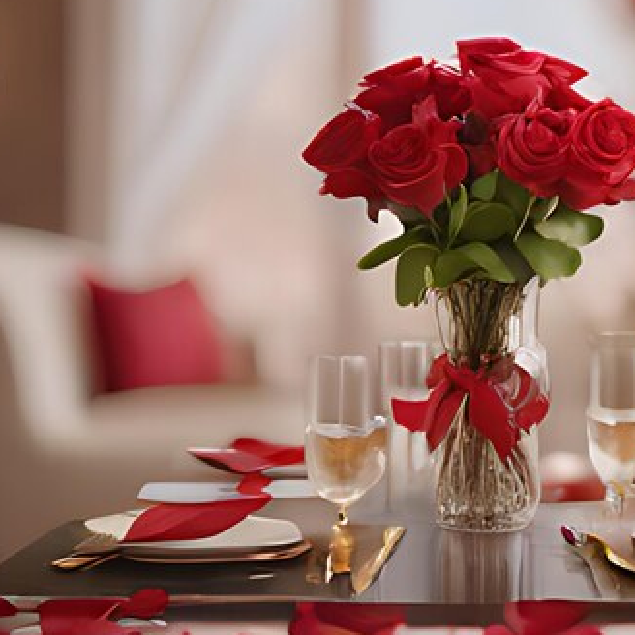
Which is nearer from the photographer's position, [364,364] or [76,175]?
[364,364]

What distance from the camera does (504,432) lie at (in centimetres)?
146

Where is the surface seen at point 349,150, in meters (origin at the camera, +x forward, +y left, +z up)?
(1.47, -0.03, 0.18)

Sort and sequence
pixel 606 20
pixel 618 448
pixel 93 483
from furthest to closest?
pixel 606 20 > pixel 93 483 > pixel 618 448

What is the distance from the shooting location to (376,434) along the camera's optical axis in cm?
143

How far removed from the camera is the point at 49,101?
5.35 m

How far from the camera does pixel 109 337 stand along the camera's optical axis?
355cm

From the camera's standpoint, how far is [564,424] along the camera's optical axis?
10.0 feet

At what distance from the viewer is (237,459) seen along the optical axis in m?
1.82

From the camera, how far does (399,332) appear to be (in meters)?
4.82

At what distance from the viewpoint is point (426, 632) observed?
3.82 feet

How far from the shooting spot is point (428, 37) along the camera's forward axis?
206 inches

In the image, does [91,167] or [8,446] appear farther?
[91,167]

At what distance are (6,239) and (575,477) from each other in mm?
1955

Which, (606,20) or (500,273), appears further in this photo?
(606,20)

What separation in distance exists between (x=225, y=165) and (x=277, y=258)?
0.40m

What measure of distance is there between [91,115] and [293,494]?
3805 mm

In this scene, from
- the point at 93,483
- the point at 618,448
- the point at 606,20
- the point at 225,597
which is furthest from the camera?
the point at 606,20

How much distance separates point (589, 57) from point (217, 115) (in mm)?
1420

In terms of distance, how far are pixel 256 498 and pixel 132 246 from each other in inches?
152

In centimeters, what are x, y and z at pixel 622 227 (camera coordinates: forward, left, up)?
(511, -113, 33)

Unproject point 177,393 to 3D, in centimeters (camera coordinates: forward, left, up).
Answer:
(349, 34, -19)

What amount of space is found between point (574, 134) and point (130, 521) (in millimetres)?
618
